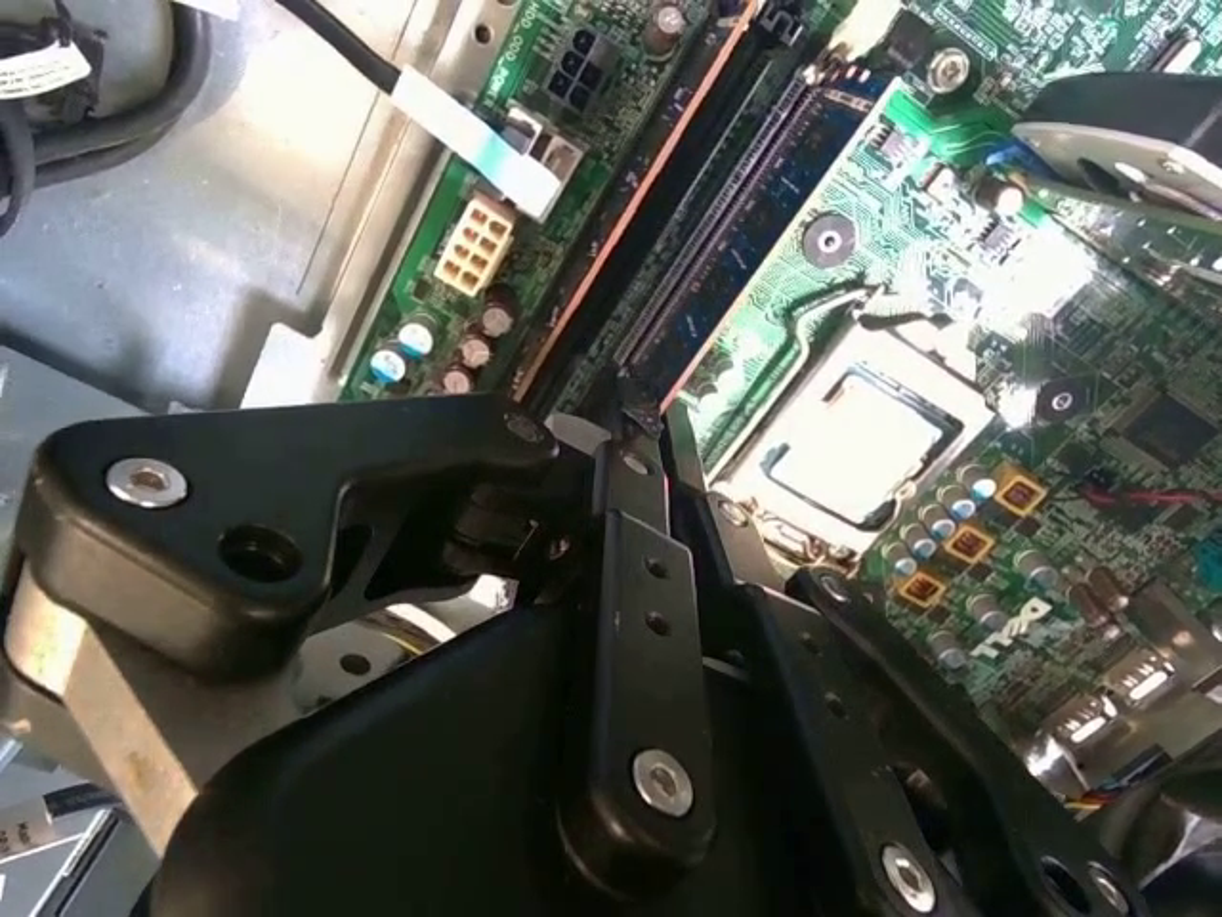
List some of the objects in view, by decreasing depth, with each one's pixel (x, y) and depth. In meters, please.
1. green computer motherboard: [1087, 486], 0.199 m
2. black cable: [58, 172], 0.168 m
3. black cable: [189, 67], 0.161 m
4. blue RAM stick: [808, 128], 0.145 m
5. black cable: [379, 71], 0.143 m

